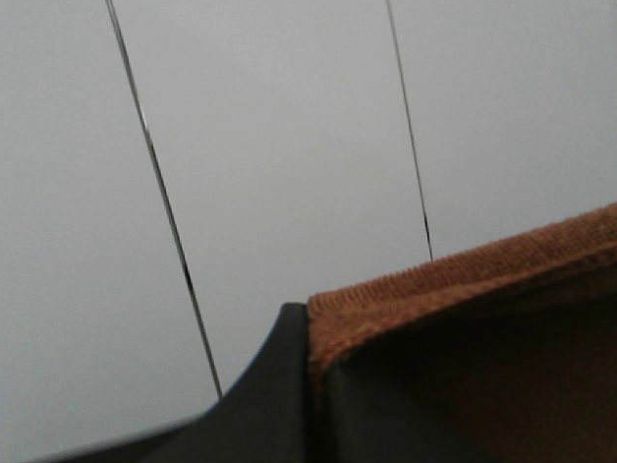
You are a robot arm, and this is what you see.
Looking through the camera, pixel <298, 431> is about 7 cm away.
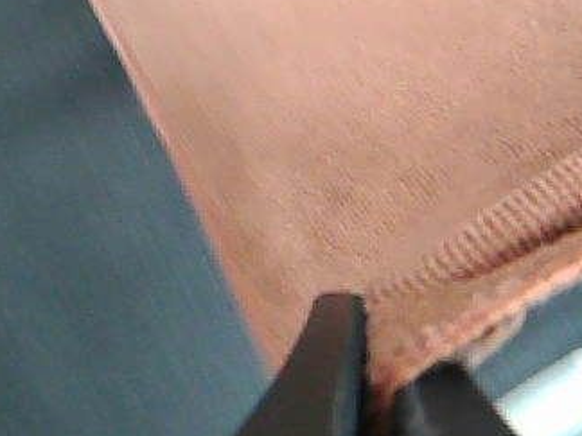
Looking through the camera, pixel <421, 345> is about 10 cm away.
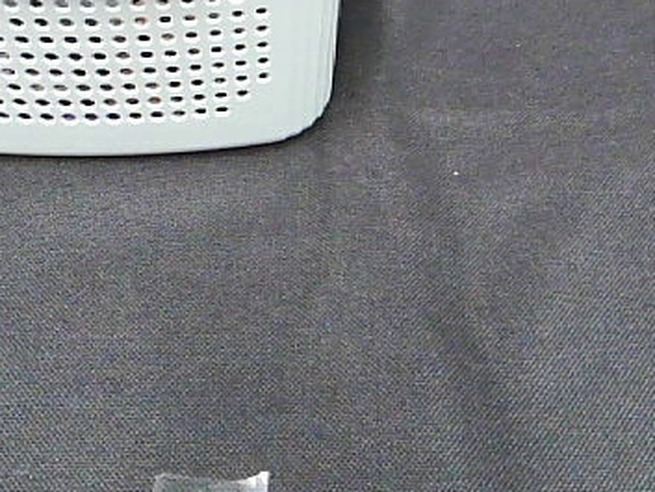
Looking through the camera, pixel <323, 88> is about 46 cm away.
